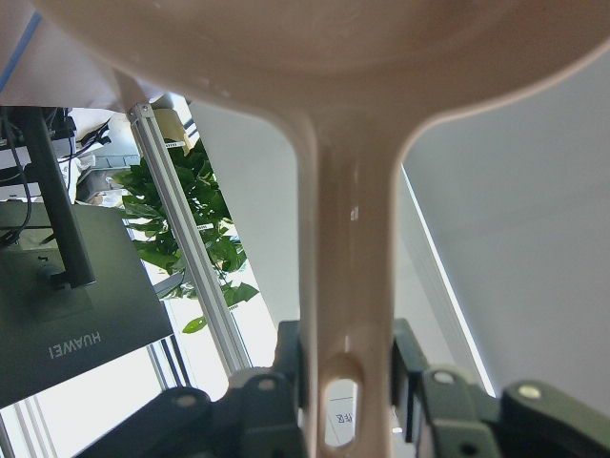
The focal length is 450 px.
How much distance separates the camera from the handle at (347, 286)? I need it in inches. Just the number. 5.8
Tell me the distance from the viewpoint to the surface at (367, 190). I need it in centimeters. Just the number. 14.7
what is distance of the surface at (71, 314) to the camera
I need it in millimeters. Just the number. 731
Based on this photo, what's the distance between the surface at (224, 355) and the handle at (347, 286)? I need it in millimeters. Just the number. 643
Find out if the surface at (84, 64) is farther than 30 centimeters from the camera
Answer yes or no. Yes
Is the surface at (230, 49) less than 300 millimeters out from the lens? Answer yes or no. Yes
